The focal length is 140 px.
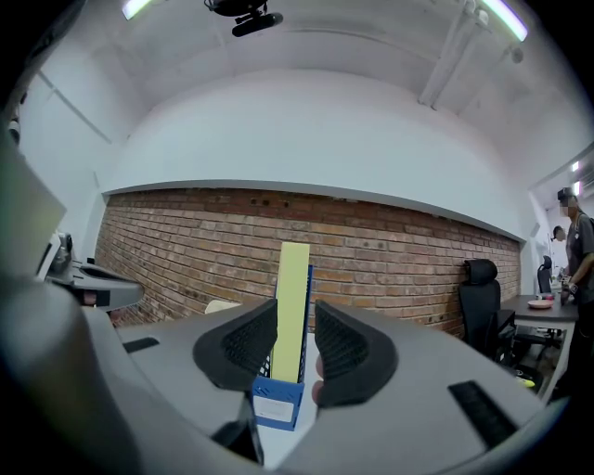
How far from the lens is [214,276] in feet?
2.21

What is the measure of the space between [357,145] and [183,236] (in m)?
1.18

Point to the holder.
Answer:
(276, 404)

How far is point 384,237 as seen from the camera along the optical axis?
2.267 feet

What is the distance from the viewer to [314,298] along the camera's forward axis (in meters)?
0.63

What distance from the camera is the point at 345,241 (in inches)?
27.40

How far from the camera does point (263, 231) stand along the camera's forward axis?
724 mm

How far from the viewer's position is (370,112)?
0.77 metres

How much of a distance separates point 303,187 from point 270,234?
28.7 cm

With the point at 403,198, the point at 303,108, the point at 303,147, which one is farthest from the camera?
the point at 303,108

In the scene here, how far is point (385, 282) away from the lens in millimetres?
634

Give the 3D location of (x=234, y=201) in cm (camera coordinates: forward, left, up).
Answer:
(77.6, 37.6, 19.2)

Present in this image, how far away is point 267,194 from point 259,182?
0.12 metres

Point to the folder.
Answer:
(291,306)

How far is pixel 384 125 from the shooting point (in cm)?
73.1

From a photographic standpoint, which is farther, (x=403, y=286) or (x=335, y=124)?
(x=335, y=124)

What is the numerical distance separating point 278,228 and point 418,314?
2.998ft

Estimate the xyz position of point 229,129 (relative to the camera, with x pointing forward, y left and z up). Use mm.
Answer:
(763, 461, 708)

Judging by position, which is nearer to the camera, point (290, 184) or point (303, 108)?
point (290, 184)
